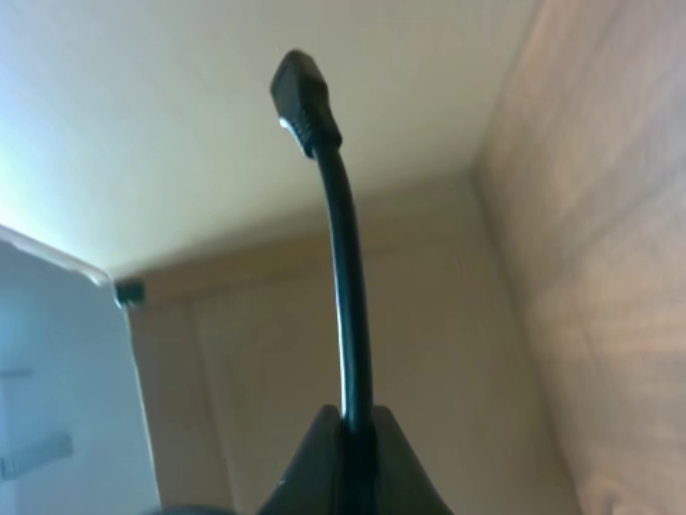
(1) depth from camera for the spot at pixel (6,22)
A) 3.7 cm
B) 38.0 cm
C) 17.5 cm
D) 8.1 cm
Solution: B
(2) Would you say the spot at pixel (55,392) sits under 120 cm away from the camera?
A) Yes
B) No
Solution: B
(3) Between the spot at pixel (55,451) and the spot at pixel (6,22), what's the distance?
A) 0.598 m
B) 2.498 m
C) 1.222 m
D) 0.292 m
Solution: B
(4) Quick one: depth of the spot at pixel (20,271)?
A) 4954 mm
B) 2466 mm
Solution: B
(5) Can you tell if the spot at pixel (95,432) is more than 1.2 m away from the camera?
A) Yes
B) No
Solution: A
